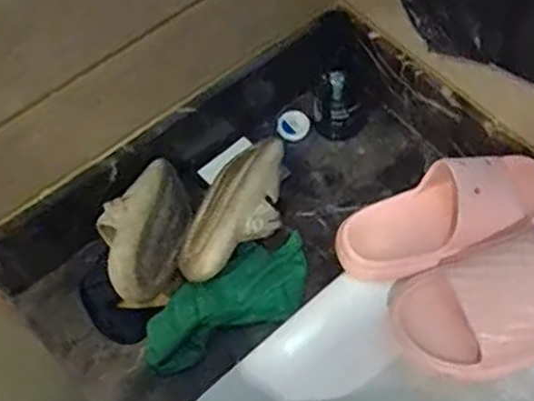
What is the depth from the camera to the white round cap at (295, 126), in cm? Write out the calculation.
Edges: (276, 126), (311, 126)
Actual size parallel to the image plane ~ 4.5 cm
Size in the image = 311 - 276 = 35 px
Focal length ~ 650 px
Distance = focal length * actual size / size in the image = 650 * 4.5 / 35 = 83.6 cm
